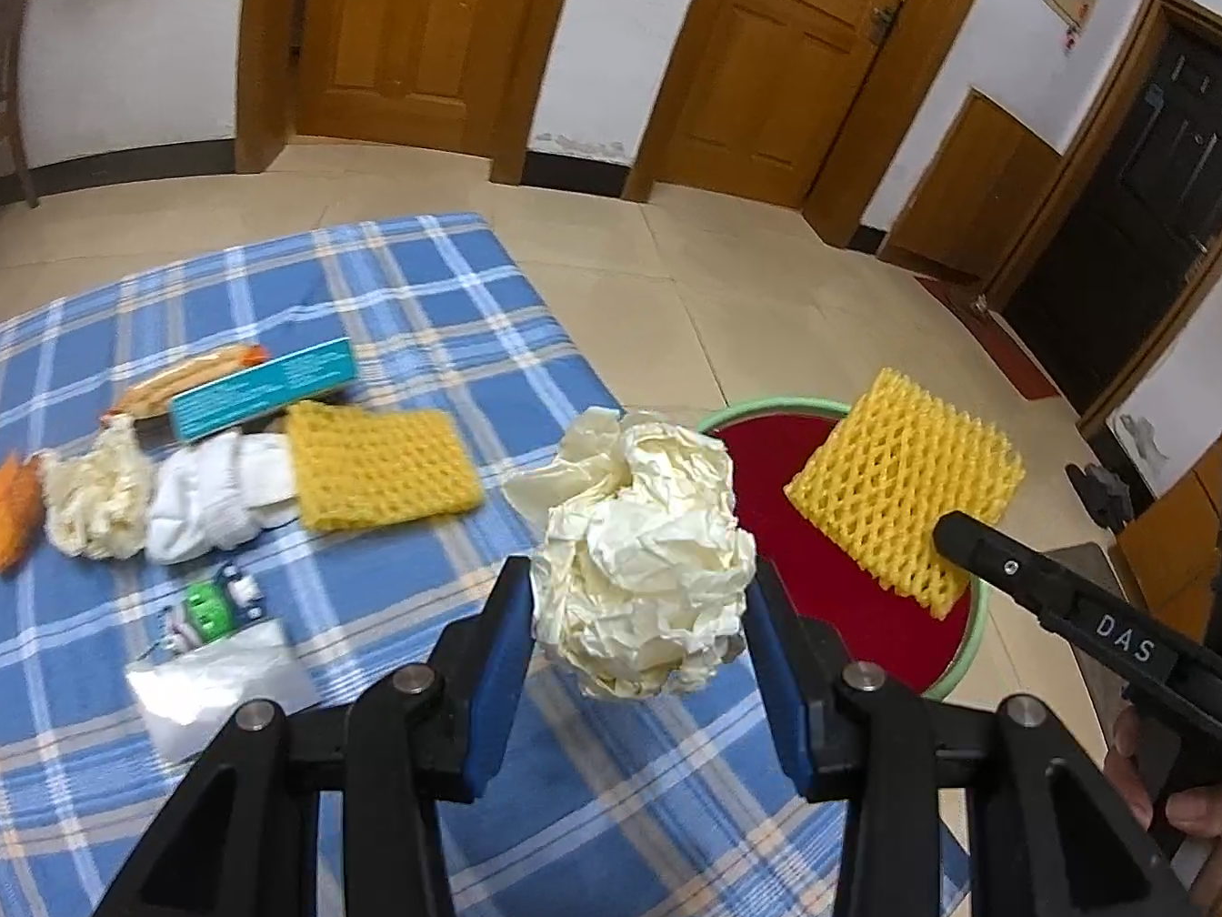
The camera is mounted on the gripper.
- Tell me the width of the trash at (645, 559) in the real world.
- 43 mm
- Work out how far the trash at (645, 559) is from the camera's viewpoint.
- 100 mm
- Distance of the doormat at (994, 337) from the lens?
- 2145 mm
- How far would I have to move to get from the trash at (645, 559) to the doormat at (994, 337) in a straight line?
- 2611 mm
